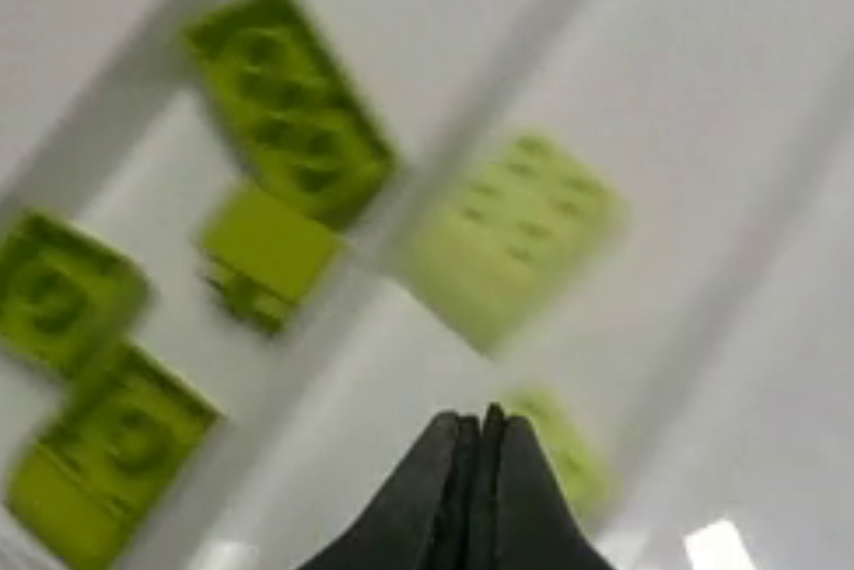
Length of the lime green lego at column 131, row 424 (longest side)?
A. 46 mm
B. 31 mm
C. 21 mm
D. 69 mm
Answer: A
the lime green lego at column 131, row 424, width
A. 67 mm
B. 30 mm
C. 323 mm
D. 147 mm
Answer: B
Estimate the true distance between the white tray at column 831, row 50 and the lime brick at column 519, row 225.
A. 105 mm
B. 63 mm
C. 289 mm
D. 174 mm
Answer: A
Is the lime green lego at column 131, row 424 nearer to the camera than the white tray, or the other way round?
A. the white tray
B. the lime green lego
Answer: B
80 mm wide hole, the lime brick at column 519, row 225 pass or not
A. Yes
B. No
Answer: A
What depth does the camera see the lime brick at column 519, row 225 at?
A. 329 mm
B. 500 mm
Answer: A
